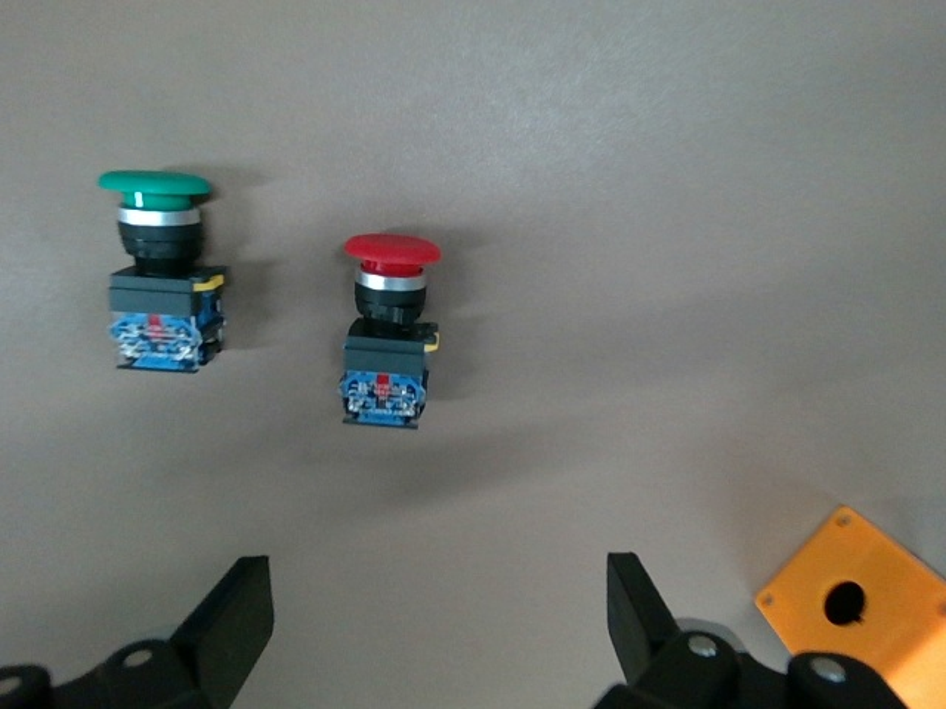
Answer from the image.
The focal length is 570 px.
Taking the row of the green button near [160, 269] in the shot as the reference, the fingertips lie below it.
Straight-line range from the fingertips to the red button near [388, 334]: 106 mm.
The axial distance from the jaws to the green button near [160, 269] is 77 mm.
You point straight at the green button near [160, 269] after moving 116 mm to the left and 87 mm up.
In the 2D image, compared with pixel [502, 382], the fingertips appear lower.
